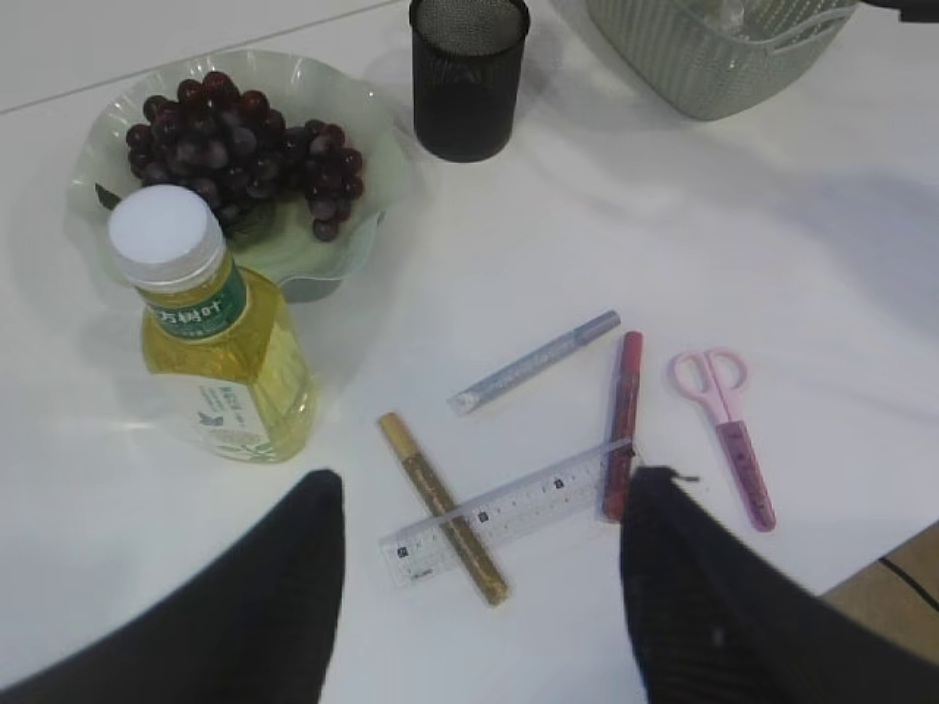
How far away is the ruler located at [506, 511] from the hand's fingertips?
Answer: 32.6 centimetres in a straight line.
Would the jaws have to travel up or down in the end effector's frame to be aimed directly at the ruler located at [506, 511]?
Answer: You'd move down.
